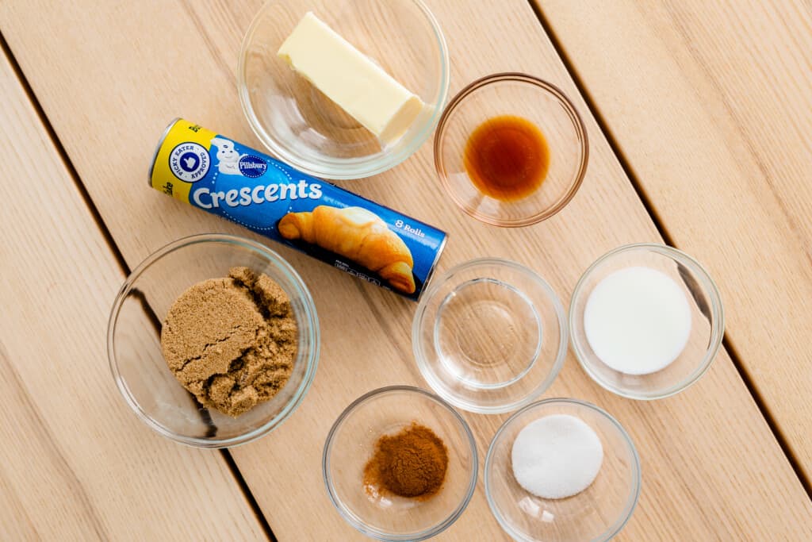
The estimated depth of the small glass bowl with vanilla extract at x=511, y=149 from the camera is fifty-two centimetres.
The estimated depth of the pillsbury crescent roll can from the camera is forty-eight centimetres.
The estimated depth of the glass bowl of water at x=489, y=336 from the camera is fifty-two centimetres.
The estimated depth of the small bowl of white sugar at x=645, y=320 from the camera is fifty-one centimetres.
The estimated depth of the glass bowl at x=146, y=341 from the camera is fifty-one centimetres.
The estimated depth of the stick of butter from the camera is forty-eight centimetres.
